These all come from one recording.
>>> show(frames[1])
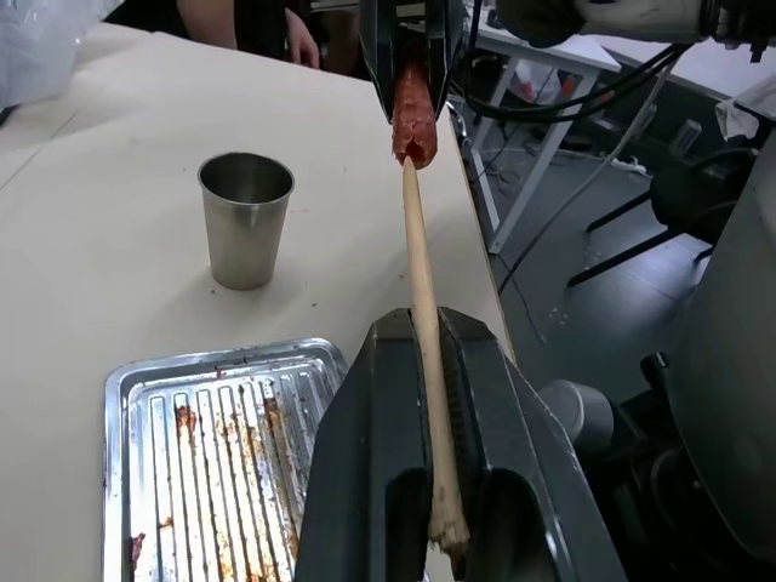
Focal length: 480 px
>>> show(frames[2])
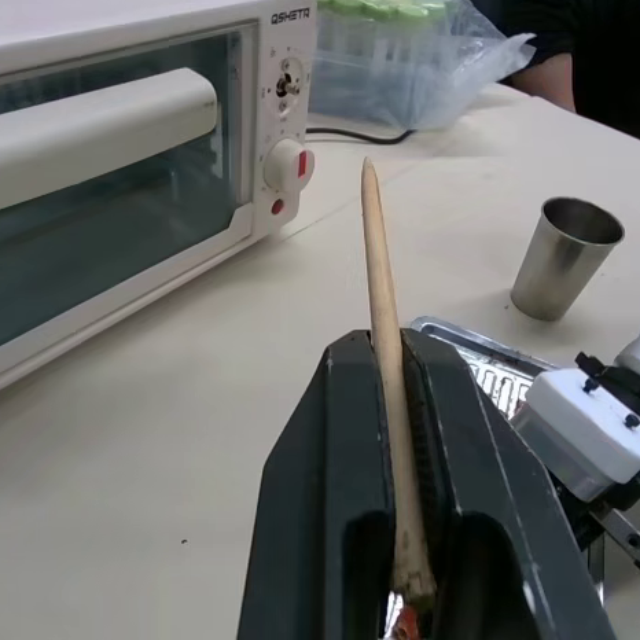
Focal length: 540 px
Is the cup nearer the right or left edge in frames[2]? right
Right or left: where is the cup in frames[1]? left
